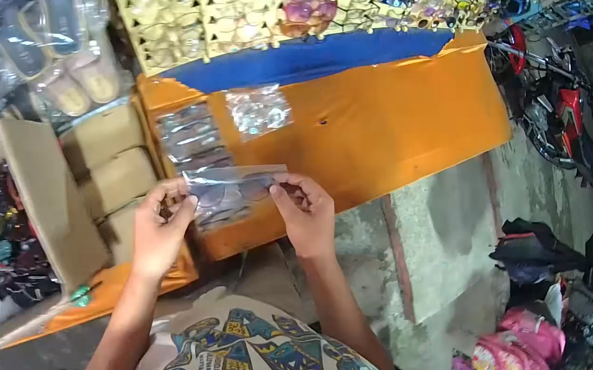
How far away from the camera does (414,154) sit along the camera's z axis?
2.895 ft

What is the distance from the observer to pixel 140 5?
433 mm

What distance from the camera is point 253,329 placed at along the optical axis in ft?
1.00

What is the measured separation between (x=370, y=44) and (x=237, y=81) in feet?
1.48

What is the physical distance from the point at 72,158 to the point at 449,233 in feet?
6.14

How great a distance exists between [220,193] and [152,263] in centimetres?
14.5

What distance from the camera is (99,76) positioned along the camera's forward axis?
18.76 inches

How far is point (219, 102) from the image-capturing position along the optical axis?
72.4cm

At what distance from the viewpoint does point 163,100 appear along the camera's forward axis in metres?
0.64

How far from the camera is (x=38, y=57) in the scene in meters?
0.28

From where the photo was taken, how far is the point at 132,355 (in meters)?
0.28

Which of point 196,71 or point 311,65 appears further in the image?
point 311,65

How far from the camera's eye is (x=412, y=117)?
911mm

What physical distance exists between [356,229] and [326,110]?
35.71 inches

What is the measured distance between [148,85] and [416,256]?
154.5 centimetres

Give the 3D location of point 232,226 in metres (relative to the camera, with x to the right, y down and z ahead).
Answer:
(-0.159, 0.102, 0.713)

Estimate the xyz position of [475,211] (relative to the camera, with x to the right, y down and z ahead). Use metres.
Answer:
(1.209, 0.127, 1.672)

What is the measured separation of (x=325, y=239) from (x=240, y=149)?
413 mm

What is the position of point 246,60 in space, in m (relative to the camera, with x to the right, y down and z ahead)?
(-0.121, -0.336, 0.719)
